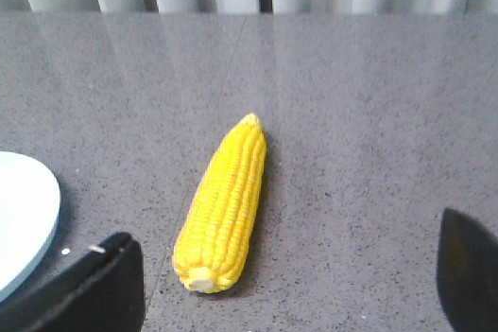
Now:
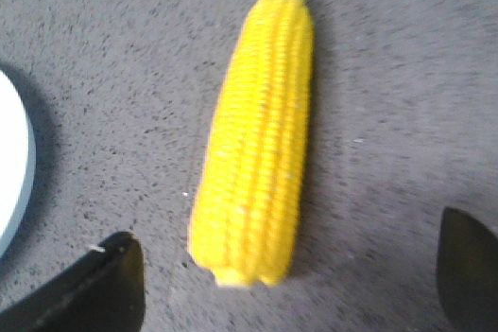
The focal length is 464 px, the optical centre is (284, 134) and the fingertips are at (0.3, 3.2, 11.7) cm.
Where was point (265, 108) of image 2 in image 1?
[233, 176]
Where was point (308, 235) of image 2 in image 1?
[254, 270]
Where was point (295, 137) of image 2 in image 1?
[251, 197]
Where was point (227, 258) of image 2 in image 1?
[201, 256]
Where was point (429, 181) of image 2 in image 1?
[338, 238]
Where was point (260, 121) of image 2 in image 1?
[230, 183]
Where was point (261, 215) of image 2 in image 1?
[226, 231]
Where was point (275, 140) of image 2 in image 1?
[239, 194]
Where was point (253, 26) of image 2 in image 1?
[229, 138]
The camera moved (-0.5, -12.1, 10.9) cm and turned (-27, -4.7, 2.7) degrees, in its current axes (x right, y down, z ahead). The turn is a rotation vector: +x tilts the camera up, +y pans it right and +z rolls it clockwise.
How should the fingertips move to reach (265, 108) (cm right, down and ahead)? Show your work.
Same point in image 1: (233, 176)
Lens distortion: small
With the camera's turn undone = (233, 176) rotated by (27, 4.7, -2.7) degrees = (266, -50)
Disparity in y = -50 - 108 = -158 px
Pixels from centre = -50 - 134 = -184 px
Depth = (focal length * move down - pixels from centre * move ahead) / disparity = (464 * (-12.1) - (-184) * 10.9) / (-158) = (-5614.4 - (-2005.6)) / (-158) = -3608.8 / (-158) = 22.8 cm
Right of the camera = (x - centre x) * depth / focal length = (265 - 284) * 22.8 / 464 = -0.9 cm
Down from the camera = (y - centre y) * depth / focal length = (108 - 134) * 22.8 / 464 = -1.3 cm
From the fingertips = (right, down, depth) - fingertips = (-0.9, -1.3, 22.8) - (0.3, 3.2, 11.7) = (-1.2, -4.5, 11.1) cm
Between the fingers? no
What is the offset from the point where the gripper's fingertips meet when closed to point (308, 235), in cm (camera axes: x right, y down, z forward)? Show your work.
Same point in image 1: (254, 270)
Lens distortion: small
With the camera's turn undone = (254, 270) rotated by (27, 4.7, -2.7) degrees = (294, 47)
Disparity in y = 47 - 235 = -188 px
Pixels from centre = 47 - 134 = -87 px
Depth = (focal length * move down - pixels from centre * move ahead) / disparity = (464 * (-12.1) - (-87) * 10.9) / (-188) = (-5614.4 - (-948.3)) / (-188) = -4666.1 / (-188) = 24.8 cm
Right of the camera = (x - centre x) * depth / focal length = (308 - 284) * 24.8 / 464 = 1.3 cm
Down from the camera = (y - centre y) * depth / focal length = (235 - 134) * 24.8 / 464 = 5.4 cm
From the fingertips = (right, down, depth) - fingertips = (1.3, 5.4, 24.8) - (0.3, 3.2, 11.7) = (1.0, 2.2, 13.1) cm
Between the fingers? no
